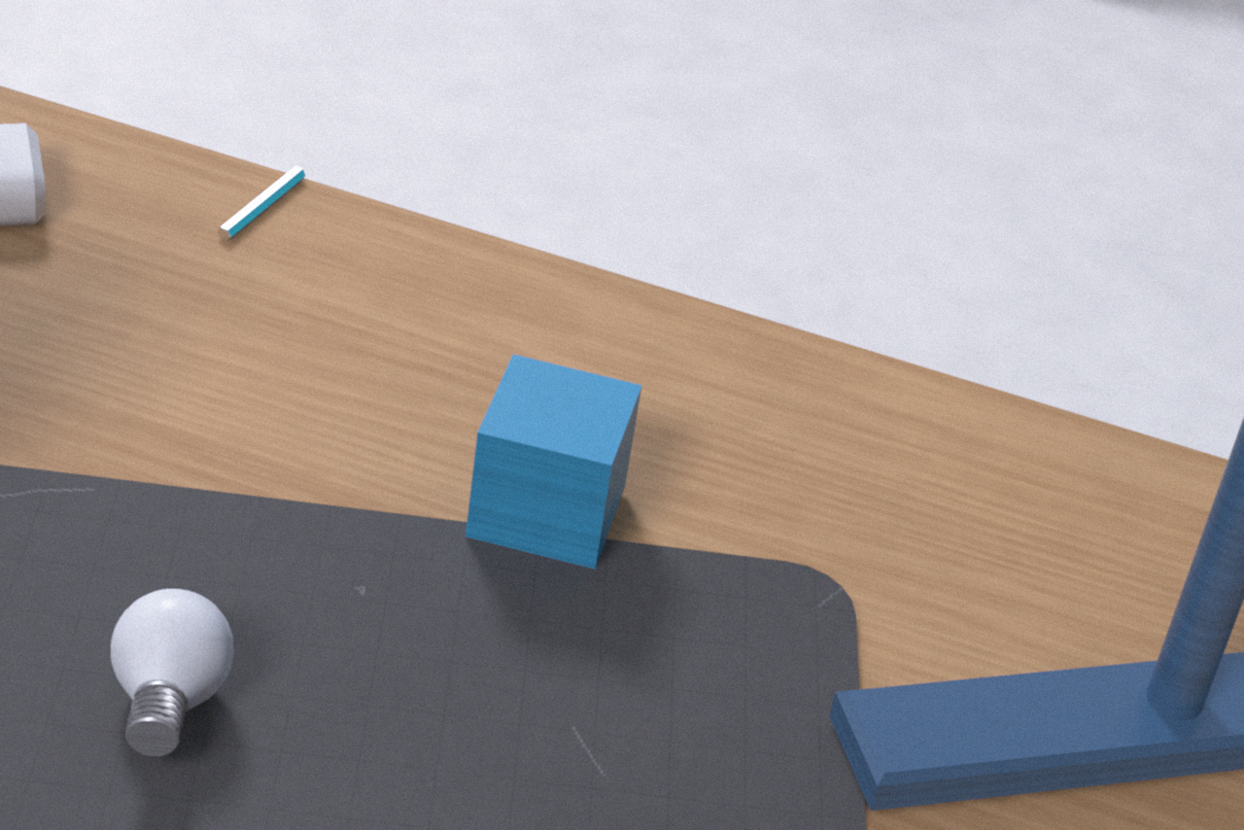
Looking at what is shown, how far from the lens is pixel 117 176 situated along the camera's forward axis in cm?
74.0

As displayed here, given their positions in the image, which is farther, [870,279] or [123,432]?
[870,279]

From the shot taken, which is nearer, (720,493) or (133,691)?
(133,691)

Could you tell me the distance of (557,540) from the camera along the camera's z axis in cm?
62.8

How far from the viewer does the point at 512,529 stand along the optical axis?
62.9cm

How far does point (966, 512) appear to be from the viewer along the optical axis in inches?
26.33

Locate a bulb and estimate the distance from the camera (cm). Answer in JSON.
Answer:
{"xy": [168, 663], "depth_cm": 55.6}

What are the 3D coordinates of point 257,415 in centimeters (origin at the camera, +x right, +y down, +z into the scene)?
(-9.5, 0.0, 66.3)

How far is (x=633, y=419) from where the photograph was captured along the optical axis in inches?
24.98

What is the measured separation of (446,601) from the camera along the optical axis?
2.016ft

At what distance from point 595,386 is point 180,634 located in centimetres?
12.9

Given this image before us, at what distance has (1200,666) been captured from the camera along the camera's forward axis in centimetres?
58.6

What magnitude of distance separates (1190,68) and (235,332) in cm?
163.8

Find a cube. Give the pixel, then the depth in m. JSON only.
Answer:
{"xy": [552, 461], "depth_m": 0.613}

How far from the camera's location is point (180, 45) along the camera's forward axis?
201.3cm

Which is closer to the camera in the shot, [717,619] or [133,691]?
[133,691]

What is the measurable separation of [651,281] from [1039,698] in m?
1.258

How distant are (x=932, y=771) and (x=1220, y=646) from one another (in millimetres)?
73

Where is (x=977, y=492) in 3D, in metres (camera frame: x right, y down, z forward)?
(0.094, 0.020, 0.676)
